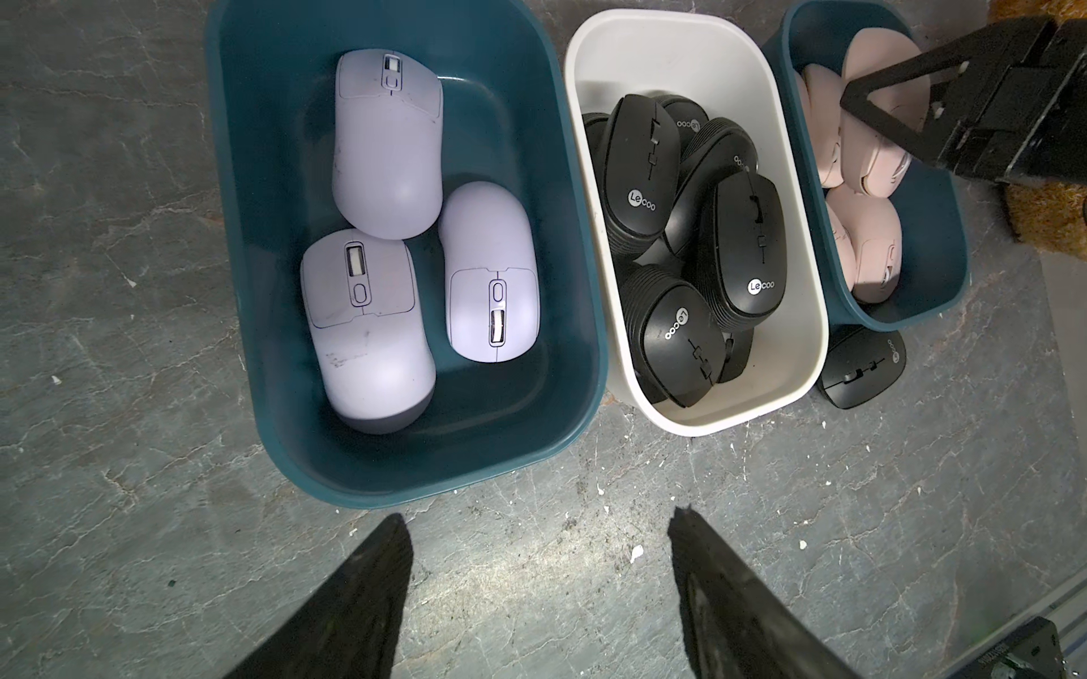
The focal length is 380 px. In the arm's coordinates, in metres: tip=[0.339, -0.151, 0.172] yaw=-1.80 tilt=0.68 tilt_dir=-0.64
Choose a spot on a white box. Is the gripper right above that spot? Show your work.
White box: pixel (636, 50)
Where the gripper would land: (483, 466)
Gap right in the picture ≈ 0.102 m
Gap up in the picture ≈ 0.246 m
Picture right, in the arm's axes = (cos(yaw), sin(yaw)) = (cos(-1.80), sin(-1.80)) = (-0.227, -0.974)
Picture up, in the arm's axes = (-sin(yaw), cos(yaw)) = (0.974, -0.227)
Move = gap right * picture right + gap up * picture up = 0.102 * (-0.227, -0.974) + 0.246 * (0.974, -0.227) = (0.216, -0.155) m
New position = tip + move = (0.339, -0.151) + (0.216, -0.155) = (0.555, -0.306) m
Length of the move = sqrt(0.216^2 + (-0.155)^2) = 0.266 m
Lined up (within 0.02 m)? 0.266 >= 0.02, so no
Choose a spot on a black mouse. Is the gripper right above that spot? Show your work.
Black mouse: pixel (636, 159)
Where the gripper would land: (483, 466)
Gap right in the picture ≈ 0.090 m
Gap up in the picture ≈ 0.162 m
Picture right, in the arm's axes = (cos(yaw), sin(yaw)) = (cos(-1.80), sin(-1.80)) = (-0.227, -0.974)
Picture up, in the arm's axes = (-sin(yaw), cos(yaw)) = (0.974, -0.227)
Move = gap right * picture right + gap up * picture up = 0.090 * (-0.227, -0.974) + 0.162 * (0.974, -0.227) = (0.137, -0.124) m
New position = tip + move = (0.339, -0.151) + (0.137, -0.124) = (0.476, -0.275) m
Length of the move = sqrt(0.137^2 + (-0.124)^2) = 0.185 m
Lined up (within 0.02 m)? 0.185 >= 0.02, so no
